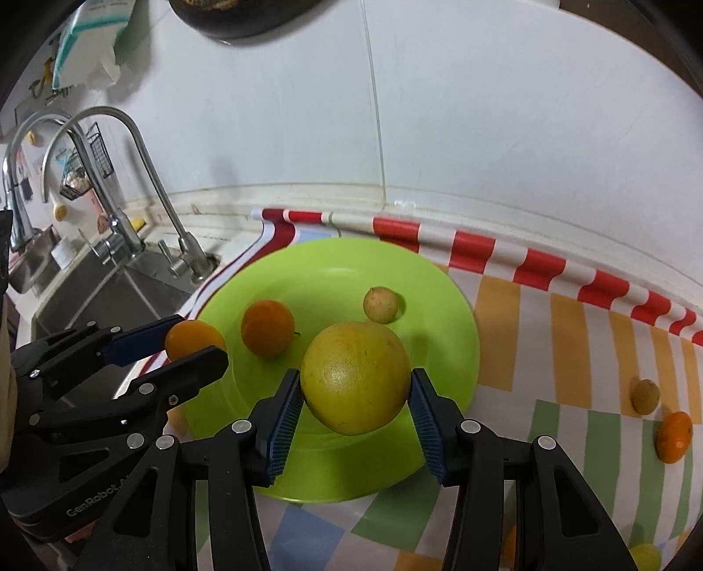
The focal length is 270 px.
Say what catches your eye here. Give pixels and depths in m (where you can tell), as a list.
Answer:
- small orange [673, 437]
- small tan fruit [380, 304]: 0.187 m
- green plate [431, 316]: 0.189 m
- large yellow fruit [356, 377]: 0.100 m

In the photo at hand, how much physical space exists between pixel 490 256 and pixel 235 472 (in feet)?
0.755

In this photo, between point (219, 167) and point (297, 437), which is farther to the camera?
point (219, 167)

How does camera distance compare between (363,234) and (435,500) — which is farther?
(363,234)

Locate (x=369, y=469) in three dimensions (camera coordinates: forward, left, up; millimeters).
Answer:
(123, -7, -88)

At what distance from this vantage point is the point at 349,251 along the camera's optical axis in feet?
0.806

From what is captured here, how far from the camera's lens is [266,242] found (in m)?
0.309

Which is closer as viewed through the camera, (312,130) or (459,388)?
(459,388)

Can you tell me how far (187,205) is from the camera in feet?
1.192

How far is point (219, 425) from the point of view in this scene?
0.485 feet

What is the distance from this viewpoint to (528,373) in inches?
6.28

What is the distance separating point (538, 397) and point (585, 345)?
0.244 ft

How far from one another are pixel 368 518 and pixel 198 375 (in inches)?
4.64

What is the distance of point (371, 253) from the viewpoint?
0.239m

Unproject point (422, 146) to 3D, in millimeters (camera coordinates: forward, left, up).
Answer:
(193, -56, 128)

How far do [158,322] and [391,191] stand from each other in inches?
8.60

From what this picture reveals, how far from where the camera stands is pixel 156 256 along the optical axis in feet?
1.243

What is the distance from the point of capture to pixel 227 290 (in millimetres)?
230
